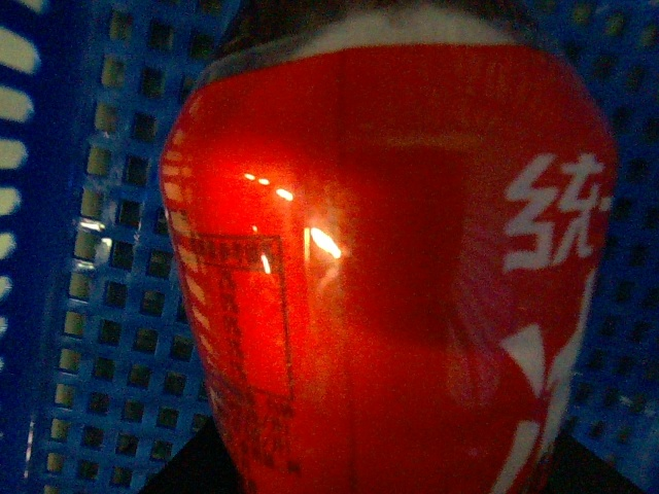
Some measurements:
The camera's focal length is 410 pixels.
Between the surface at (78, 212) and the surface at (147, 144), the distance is 0.032m.
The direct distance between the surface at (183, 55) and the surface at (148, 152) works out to 0.033m.
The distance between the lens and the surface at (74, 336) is 0.141m.
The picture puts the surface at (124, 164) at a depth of 0.132m.
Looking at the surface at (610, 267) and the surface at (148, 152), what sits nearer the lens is the surface at (148, 152).
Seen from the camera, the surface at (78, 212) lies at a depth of 0.133m.
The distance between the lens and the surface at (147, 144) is 0.132m.
